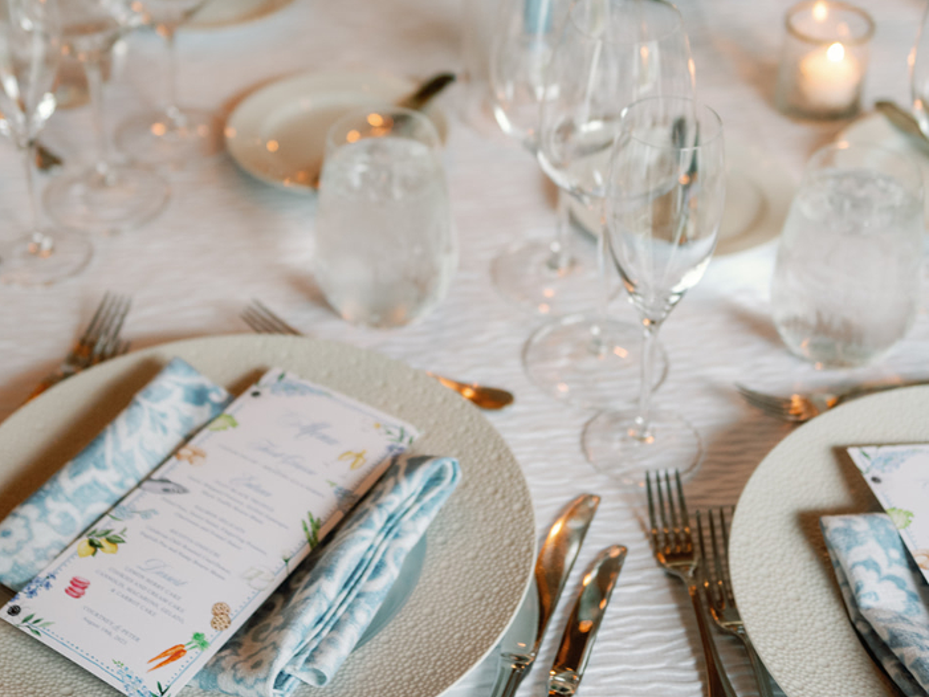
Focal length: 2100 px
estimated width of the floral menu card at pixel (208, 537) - 81 mm.
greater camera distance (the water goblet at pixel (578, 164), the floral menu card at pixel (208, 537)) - The water goblet.
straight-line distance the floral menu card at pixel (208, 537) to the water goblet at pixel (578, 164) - 317 mm.
